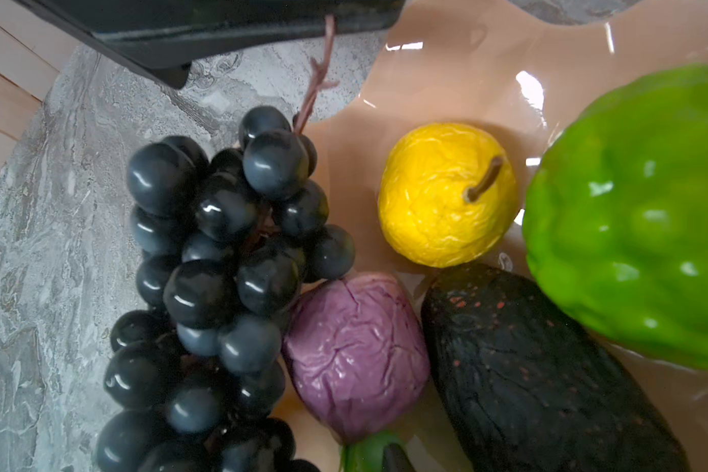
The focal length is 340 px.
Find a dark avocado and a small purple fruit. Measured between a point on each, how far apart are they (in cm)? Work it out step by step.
Dark avocado: at (546, 395), depth ≈ 9.2 cm
Small purple fruit: at (355, 352), depth ≈ 10.6 cm
Difference in the image plane ≈ 5.1 cm
Depth difference = 10.6 - 9.2 = 1.4 cm
Straight-line distance = sqrt(difference in the image plane^2 + depth difference^2) = sqrt(5.1^2 + 1.4^2) = 5.3 cm
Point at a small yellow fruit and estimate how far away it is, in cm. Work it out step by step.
Position in the image: (445, 194)
Opposite edges: (448, 122), (448, 266)
Apparent span = 266 - 122 = 144 px
Physical span ≈ 4.7 cm
Distance = focal length * physical span / apparent span = 340 * 4.7 / 144 = 11.1 cm
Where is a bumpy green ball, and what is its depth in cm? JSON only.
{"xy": [683, 220], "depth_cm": 6.5}
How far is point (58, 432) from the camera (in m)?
0.260
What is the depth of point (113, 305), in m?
0.271
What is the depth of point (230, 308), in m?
0.097
